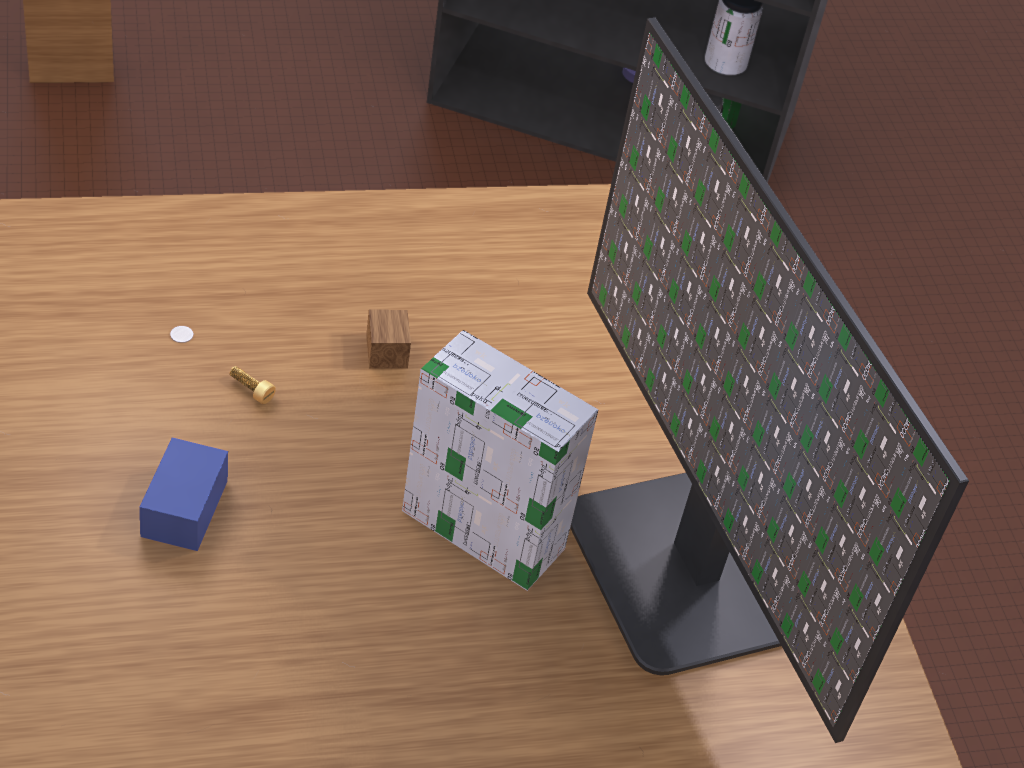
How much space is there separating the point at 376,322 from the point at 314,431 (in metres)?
0.142

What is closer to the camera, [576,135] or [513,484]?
[513,484]

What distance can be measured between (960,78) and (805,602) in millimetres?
2409

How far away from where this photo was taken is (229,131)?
3.289 m

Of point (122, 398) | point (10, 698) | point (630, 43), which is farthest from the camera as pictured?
point (630, 43)

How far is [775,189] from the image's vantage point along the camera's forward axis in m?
3.375

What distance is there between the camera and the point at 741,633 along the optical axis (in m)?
1.726

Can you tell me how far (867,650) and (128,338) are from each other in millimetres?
866

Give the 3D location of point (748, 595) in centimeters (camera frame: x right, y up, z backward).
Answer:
(23.0, -20.6, -175.8)

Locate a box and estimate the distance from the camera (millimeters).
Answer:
(496,458), 1649 millimeters

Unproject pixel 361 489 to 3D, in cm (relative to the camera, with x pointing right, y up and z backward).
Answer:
(-15.0, -10.5, -180.0)

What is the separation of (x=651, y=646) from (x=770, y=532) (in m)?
0.203

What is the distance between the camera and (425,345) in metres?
1.948

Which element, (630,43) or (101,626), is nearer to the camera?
(101,626)

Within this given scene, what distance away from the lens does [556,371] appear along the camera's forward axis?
1946 millimetres

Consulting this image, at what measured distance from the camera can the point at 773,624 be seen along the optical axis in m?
1.593

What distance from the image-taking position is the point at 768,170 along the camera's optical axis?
327.2 cm

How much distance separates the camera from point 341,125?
3341 millimetres
